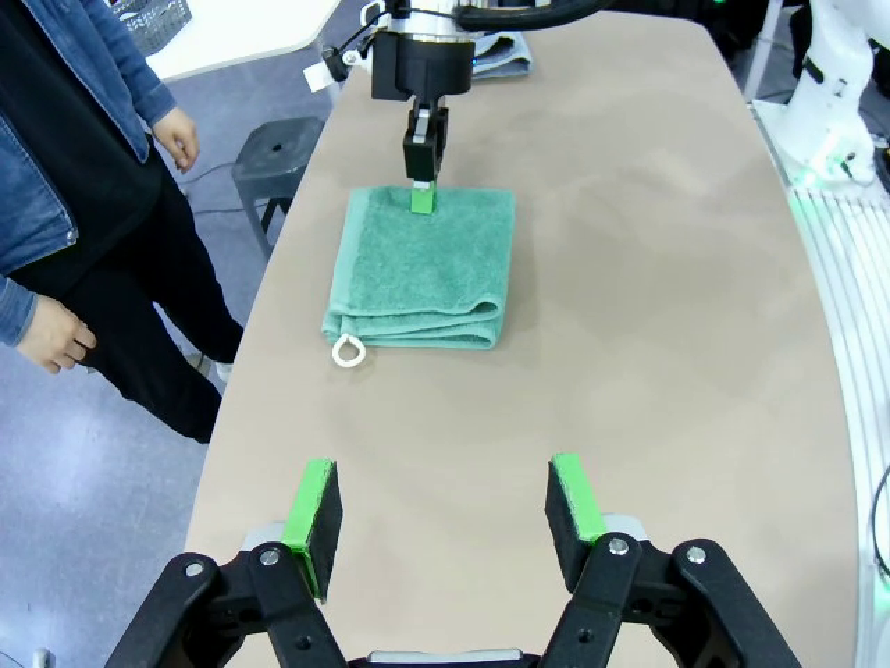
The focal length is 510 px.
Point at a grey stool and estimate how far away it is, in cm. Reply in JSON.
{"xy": [285, 146], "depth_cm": 136.9}
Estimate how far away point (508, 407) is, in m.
0.418
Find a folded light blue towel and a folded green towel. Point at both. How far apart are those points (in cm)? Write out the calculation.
Folded light blue towel: pixel (501, 53), depth: about 62.9 cm
Folded green towel: pixel (424, 266), depth: about 47.7 cm
Offset in the image plane: about 35.0 cm
Depth offset = 62.9 - 47.7 = 15.2 cm
Total distance = sqrt(offset in the image plane^2 + depth offset^2) = sqrt(35.0^2 + 15.2^2) = 38.2 cm
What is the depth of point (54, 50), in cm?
42.8
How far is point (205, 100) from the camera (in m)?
2.400
